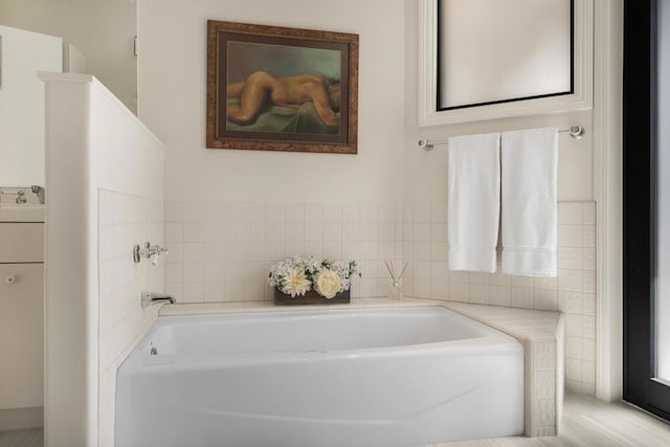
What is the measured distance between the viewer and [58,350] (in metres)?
1.18

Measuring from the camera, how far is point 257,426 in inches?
59.0

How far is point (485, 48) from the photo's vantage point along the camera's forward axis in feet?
7.96

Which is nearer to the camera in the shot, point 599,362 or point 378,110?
point 599,362

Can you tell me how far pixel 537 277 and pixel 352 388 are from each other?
1.28 m

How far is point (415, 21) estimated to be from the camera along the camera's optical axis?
262 cm

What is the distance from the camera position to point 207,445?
146 cm

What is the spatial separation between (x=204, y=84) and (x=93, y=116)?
1303mm

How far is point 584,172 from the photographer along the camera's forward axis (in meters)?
2.13

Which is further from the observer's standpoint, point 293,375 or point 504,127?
point 504,127

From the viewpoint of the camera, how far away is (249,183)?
2475 millimetres

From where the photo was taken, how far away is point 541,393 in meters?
1.70

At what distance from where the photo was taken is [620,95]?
2031 millimetres

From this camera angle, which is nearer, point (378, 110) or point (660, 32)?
point (660, 32)

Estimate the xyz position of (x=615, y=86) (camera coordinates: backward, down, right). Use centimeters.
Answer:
(-204, -67, 137)

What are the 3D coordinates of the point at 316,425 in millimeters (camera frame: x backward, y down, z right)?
(-1536, 745, -68)

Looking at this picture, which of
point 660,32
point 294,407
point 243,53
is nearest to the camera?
point 294,407

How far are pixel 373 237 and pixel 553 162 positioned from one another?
1088 mm

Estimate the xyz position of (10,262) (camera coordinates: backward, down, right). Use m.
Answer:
(-1.68, 0.16, -1.31)

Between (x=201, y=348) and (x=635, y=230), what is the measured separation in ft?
7.14

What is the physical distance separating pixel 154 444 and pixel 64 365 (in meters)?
0.46

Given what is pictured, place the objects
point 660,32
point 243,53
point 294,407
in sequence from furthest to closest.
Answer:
point 243,53 > point 660,32 > point 294,407

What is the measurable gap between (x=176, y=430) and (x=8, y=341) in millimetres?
847
